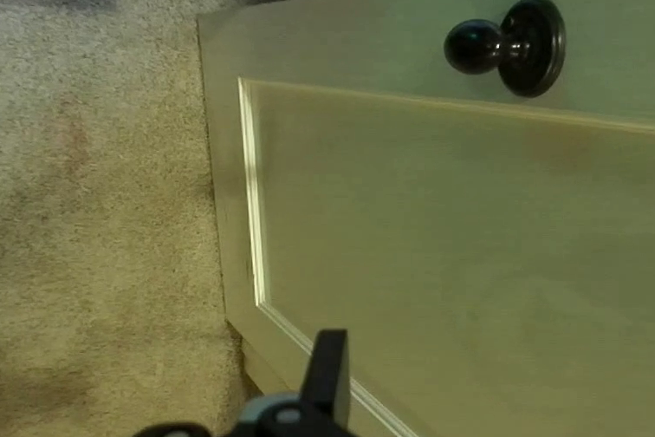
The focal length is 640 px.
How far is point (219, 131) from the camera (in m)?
1.216
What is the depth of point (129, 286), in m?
1.284
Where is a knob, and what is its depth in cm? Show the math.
Position in the image: (518, 47)
Edge pixels: (463, 72), (564, 35)
Span in pixels = sqrt((564 - 463)**2 + (72 - 35)**2) = 108 px
Actual span ~ 7.9 cm
Depth = focal length * actual span / span in pixels = 640 * 7.9 / 108 = 46.8 cm
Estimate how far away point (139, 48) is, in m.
1.165
